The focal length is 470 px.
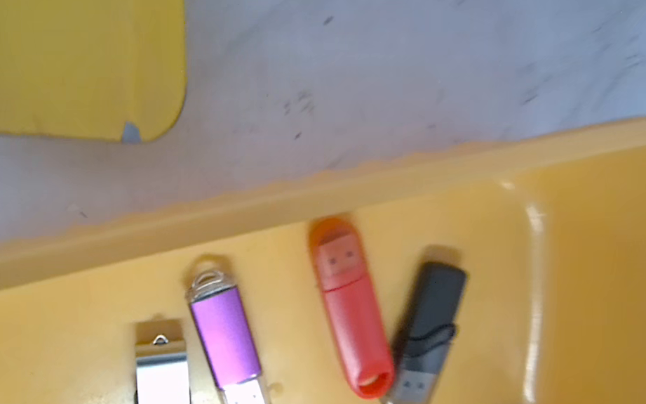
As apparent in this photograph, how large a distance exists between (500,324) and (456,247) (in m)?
0.04

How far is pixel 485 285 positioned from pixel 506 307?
0.01 m

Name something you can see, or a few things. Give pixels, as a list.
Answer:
- shallow yellow plastic storage box [229, 197]

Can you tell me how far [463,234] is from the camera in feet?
0.60

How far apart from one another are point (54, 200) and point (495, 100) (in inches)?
5.88

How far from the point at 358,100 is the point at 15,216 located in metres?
0.11

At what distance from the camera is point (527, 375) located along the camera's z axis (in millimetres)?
212

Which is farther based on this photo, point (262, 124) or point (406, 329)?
point (406, 329)

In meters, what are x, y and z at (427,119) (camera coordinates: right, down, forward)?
(0.033, -0.025, 0.171)

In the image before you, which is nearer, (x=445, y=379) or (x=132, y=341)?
(x=132, y=341)

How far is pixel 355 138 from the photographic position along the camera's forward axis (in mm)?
163

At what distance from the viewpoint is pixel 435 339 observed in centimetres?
18.0

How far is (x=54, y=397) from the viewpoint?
14.0cm

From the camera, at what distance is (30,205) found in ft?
0.43

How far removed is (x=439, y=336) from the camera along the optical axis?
7.09 inches

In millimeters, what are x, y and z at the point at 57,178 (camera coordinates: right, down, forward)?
(-80, -7, 131)

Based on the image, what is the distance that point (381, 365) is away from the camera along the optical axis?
171 millimetres

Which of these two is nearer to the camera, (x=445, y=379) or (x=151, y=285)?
(x=151, y=285)
